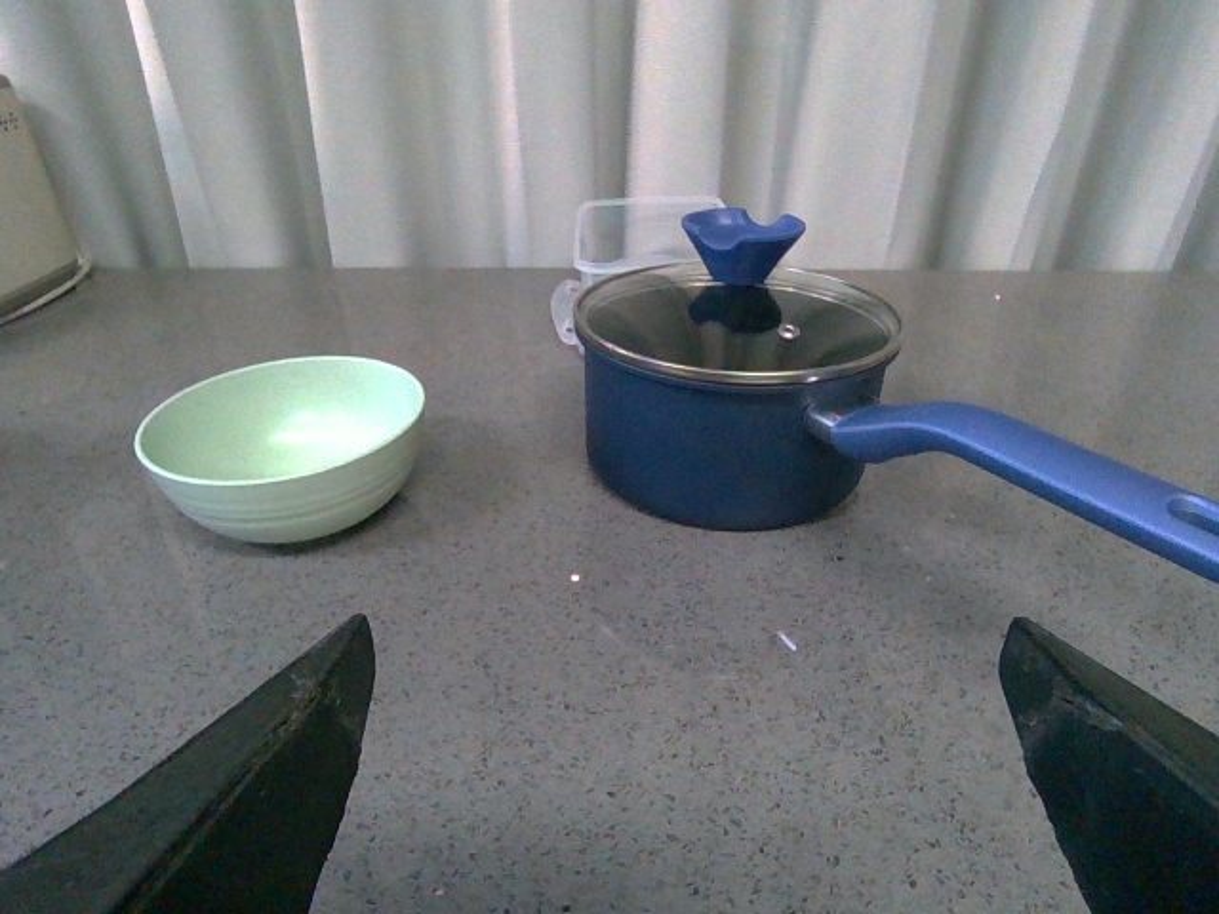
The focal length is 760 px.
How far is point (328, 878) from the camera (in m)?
0.232
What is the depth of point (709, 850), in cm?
24.0
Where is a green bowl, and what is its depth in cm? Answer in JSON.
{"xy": [273, 452], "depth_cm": 42.9}
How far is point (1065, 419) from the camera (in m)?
0.498
